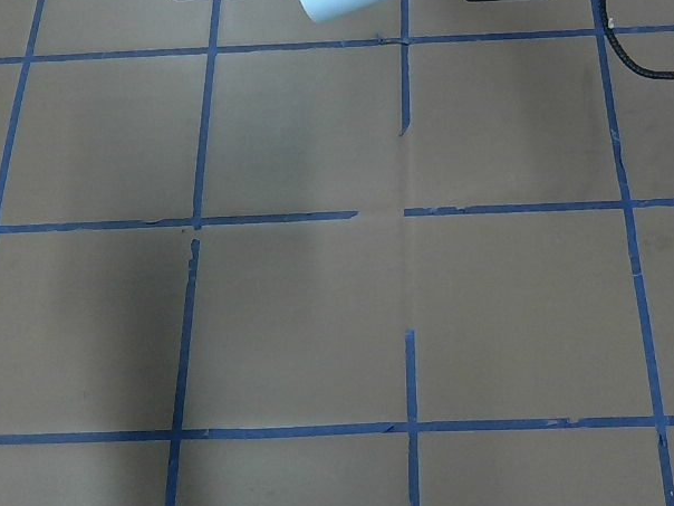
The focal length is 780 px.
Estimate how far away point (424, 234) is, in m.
0.873
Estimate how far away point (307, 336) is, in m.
0.831
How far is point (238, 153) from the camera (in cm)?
93.6
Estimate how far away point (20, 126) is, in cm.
96.3
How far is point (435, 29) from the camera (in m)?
0.985
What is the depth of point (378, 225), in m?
0.881
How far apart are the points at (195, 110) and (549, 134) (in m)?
0.430
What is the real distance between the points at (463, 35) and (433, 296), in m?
0.349
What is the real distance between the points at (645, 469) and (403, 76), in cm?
52.3
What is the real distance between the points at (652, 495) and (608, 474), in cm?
4.3
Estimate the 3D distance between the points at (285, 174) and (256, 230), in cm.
7.6
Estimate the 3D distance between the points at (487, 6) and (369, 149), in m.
0.251
